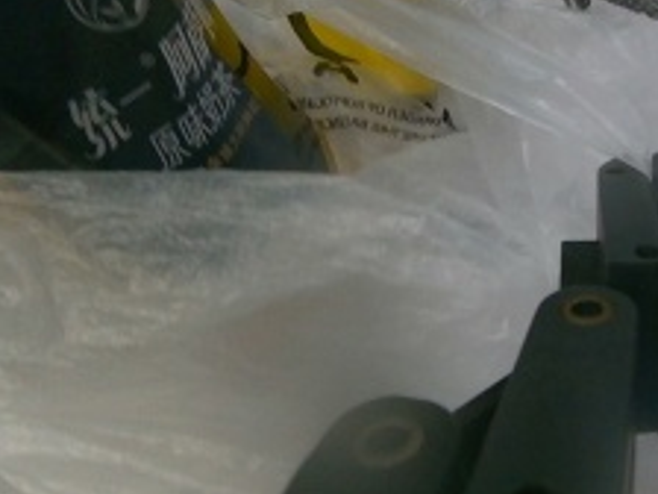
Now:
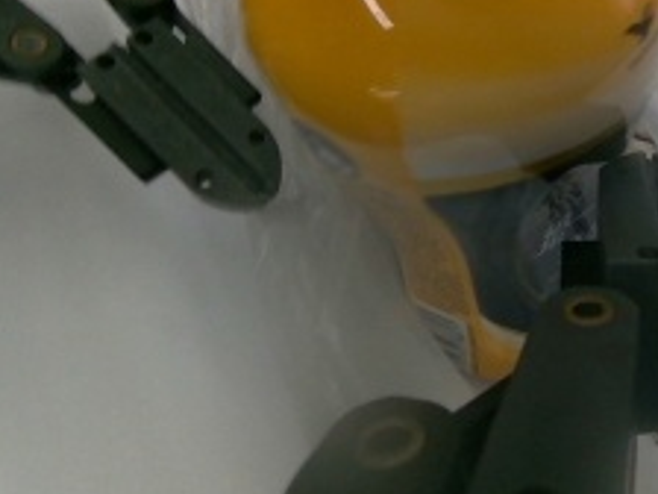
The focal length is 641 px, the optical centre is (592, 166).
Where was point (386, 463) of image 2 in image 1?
on the gripper
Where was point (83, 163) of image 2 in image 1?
out of view
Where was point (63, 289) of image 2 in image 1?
out of view
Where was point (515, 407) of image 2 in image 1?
on the gripper
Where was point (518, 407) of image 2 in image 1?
on the gripper
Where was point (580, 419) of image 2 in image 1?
on the gripper
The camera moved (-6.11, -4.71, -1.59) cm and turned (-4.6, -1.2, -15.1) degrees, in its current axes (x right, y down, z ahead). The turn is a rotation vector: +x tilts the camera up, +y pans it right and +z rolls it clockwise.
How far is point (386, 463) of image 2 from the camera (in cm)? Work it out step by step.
Same point in image 1: it moves with the camera, so can't triangulate
Estimated depth ≈ 5.3 cm
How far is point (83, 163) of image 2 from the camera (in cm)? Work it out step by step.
Same point in image 1: out of view, so can't triangulate
Estimated depth ≈ 21.1 cm
